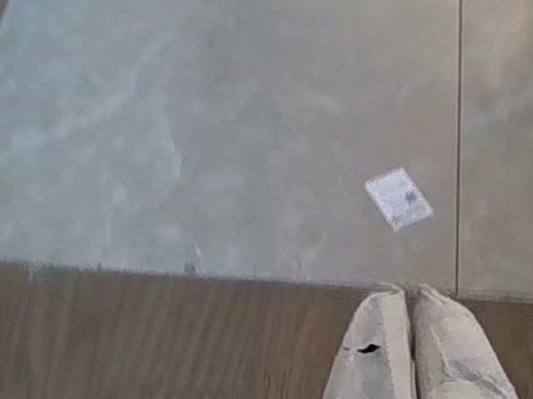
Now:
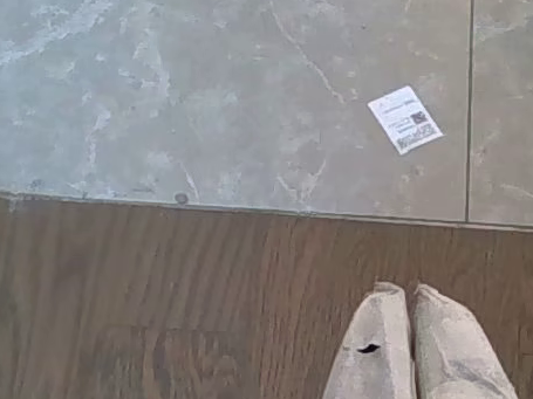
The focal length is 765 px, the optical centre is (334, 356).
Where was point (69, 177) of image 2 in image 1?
[86, 249]
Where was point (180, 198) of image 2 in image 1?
[189, 268]
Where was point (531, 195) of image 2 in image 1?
[516, 267]
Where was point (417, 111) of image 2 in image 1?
[410, 191]
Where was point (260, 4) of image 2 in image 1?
[266, 96]
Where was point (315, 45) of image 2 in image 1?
[316, 132]
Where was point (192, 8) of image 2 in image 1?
[203, 100]
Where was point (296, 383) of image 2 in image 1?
out of view
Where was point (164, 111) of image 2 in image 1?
[176, 190]
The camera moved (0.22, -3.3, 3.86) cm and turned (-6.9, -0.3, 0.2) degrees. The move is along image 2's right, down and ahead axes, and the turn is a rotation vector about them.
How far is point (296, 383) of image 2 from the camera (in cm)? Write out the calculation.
Same point in image 1: out of view, so can't triangulate
Depth: about 70.9 cm
